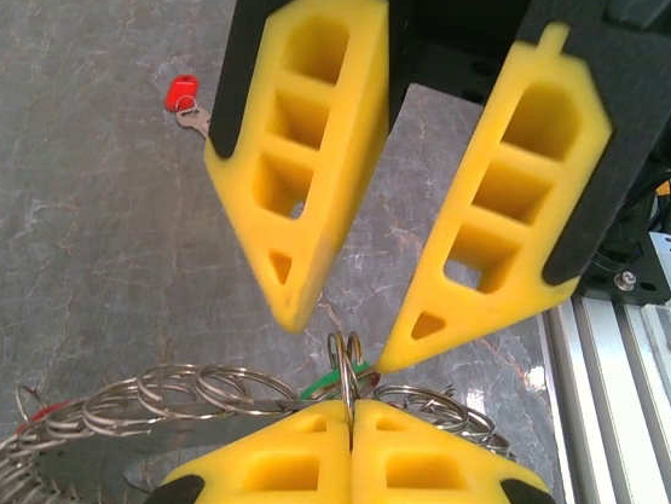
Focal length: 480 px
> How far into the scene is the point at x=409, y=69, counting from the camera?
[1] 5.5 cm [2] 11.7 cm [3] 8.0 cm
[2]
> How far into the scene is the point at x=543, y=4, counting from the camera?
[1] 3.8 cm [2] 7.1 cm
[2]
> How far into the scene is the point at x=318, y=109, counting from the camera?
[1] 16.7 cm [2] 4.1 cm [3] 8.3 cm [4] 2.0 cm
[3]
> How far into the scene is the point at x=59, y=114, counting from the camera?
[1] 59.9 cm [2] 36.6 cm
[2]
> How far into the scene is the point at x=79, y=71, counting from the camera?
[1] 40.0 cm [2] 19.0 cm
[1]
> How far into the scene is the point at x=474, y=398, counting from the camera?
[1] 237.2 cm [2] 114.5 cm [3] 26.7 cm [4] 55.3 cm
[3]
